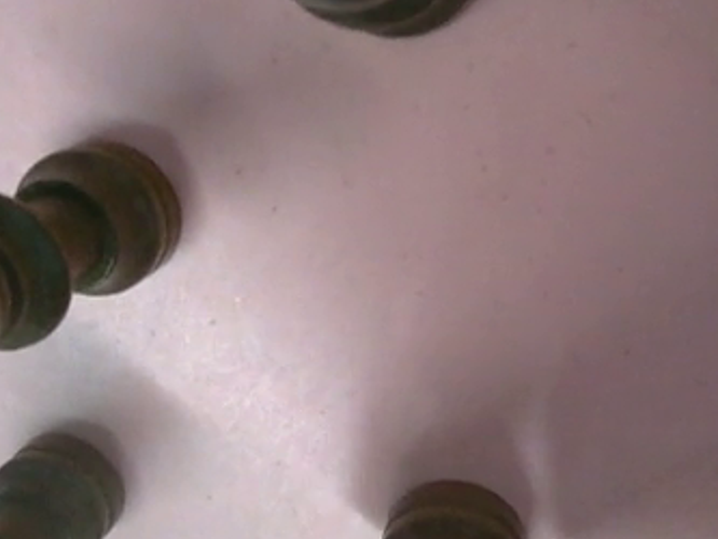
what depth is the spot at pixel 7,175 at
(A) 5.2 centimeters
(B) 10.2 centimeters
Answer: (B)
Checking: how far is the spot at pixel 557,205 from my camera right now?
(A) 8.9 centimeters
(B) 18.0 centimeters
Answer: (A)
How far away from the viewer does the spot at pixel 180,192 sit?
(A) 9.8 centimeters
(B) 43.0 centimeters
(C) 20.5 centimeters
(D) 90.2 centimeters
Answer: (A)
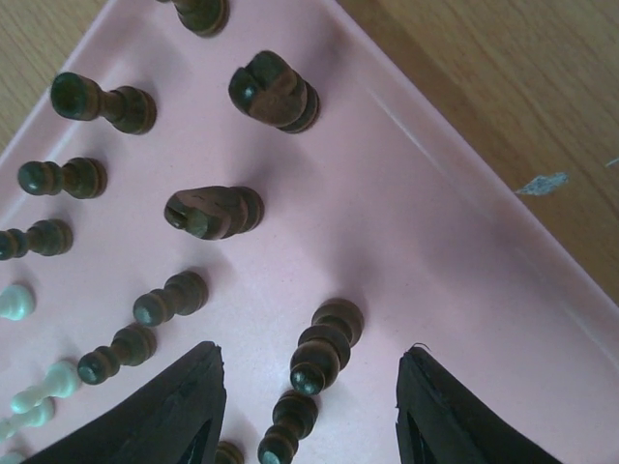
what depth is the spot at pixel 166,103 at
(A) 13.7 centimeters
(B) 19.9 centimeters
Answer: (A)
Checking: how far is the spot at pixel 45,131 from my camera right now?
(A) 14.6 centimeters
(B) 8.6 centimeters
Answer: (A)
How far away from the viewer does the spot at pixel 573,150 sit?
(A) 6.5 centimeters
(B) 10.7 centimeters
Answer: (B)
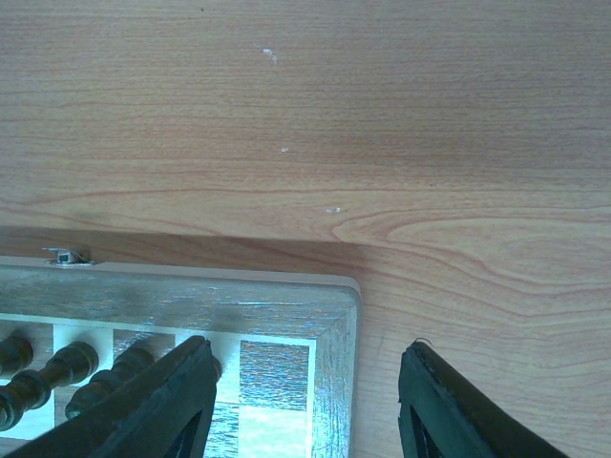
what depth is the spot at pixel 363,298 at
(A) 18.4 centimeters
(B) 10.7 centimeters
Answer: (A)
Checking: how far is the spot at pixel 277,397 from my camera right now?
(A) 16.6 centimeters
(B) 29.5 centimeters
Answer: (A)
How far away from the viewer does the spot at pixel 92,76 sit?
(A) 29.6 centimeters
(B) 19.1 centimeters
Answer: (B)
